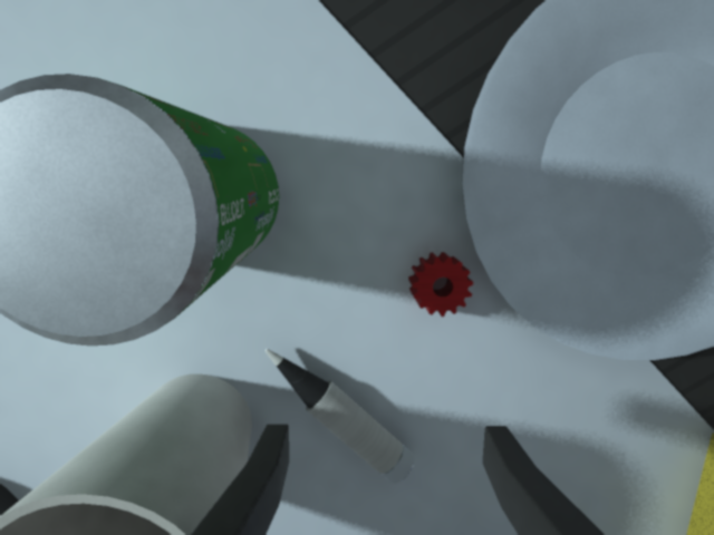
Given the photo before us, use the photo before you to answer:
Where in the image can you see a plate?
[600,175]

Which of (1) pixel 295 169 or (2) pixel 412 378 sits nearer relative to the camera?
(1) pixel 295 169

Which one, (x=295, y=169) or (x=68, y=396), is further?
(x=68, y=396)

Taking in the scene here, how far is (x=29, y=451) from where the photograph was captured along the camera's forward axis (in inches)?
10.10

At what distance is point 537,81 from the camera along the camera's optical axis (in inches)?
8.45

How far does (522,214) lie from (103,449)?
0.199 m

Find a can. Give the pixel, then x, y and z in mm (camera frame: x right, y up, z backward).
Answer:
[118, 207], at (-56, 14, -112)

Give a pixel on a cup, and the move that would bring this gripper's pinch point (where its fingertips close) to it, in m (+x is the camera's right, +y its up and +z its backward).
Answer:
[146,467], offset (-0.079, -0.009, -0.003)

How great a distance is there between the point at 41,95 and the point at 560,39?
200 millimetres

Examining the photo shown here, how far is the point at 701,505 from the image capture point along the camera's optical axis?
26.6 centimetres

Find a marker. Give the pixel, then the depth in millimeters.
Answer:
[348, 421], 238 millimeters

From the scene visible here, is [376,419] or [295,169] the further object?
[376,419]

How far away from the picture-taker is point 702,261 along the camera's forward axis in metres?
0.240

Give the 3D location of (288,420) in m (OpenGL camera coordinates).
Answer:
(-0.037, -0.082, -0.257)

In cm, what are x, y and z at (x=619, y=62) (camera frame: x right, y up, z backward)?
(12.1, 9.4, -22.1)

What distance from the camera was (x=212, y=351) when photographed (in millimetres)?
248

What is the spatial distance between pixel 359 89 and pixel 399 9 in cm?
4.0

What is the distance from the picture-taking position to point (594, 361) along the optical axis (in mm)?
254

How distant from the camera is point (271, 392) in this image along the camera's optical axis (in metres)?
0.253

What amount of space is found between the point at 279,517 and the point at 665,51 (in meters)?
0.307

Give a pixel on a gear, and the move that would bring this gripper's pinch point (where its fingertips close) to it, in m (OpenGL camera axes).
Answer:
(447, 291), offset (0.035, 0.046, -0.079)

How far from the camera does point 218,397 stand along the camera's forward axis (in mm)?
230
